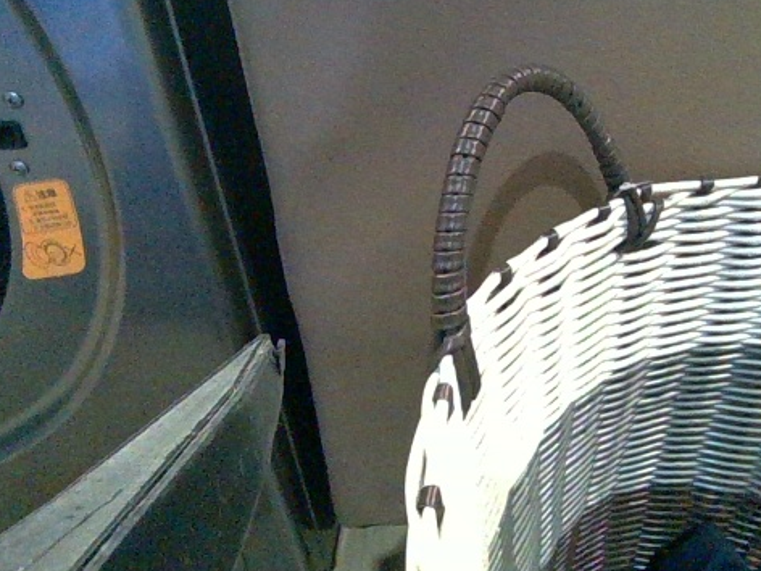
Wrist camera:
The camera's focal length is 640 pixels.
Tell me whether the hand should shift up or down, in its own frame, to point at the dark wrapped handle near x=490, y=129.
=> down
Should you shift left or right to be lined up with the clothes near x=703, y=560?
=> right
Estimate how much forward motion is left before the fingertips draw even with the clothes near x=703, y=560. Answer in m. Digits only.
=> 0.18
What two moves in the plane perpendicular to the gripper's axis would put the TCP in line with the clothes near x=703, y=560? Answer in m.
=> right by 0.15, down by 0.37
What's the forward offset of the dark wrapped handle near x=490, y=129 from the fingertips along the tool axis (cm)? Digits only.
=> 15
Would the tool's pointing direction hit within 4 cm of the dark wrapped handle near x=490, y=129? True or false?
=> true
